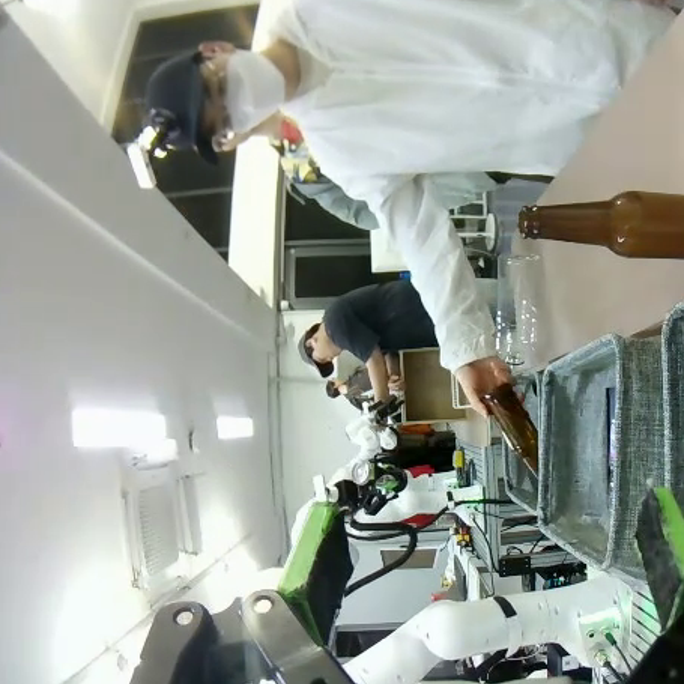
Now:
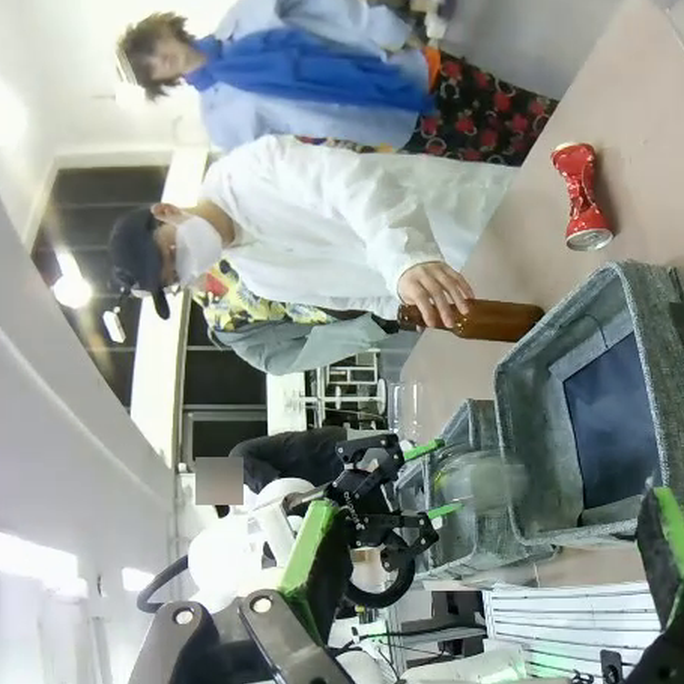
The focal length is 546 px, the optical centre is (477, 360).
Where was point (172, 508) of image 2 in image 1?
[273, 347]
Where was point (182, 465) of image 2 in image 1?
[284, 303]
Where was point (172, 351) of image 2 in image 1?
[271, 186]
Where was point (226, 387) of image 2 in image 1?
[330, 222]
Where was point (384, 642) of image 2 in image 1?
[479, 510]
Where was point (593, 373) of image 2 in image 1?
out of view
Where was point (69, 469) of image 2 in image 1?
[157, 327]
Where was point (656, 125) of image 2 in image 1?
out of view
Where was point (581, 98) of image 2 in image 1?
out of view
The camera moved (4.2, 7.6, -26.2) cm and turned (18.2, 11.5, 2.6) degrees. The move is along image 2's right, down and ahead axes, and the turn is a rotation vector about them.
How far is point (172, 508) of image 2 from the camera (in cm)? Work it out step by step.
Same point in image 1: (273, 347)
Lens distortion: too large to triangulate
Depth by eye ~ 488.9 cm
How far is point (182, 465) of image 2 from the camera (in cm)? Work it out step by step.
Same point in image 1: (284, 303)
Lens distortion: too large to triangulate
Depth by eye ~ 518.8 cm
